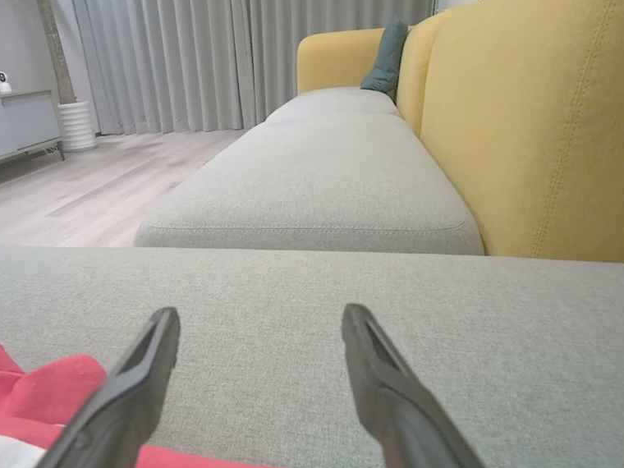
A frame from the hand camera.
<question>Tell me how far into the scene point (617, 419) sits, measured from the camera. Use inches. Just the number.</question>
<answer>8.5</answer>
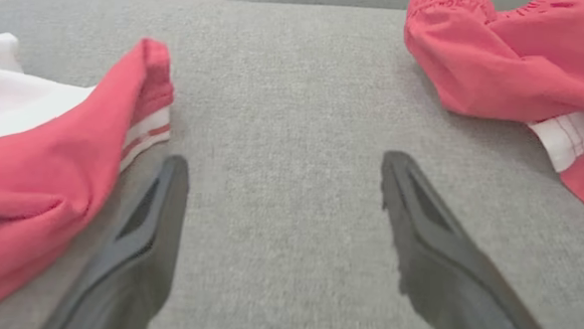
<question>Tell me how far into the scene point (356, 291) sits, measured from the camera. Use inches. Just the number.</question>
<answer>7.4</answer>
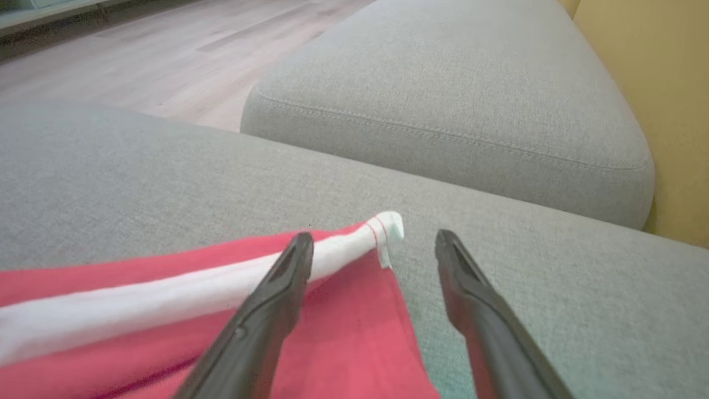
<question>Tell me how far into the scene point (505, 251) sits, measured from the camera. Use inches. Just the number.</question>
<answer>6.7</answer>
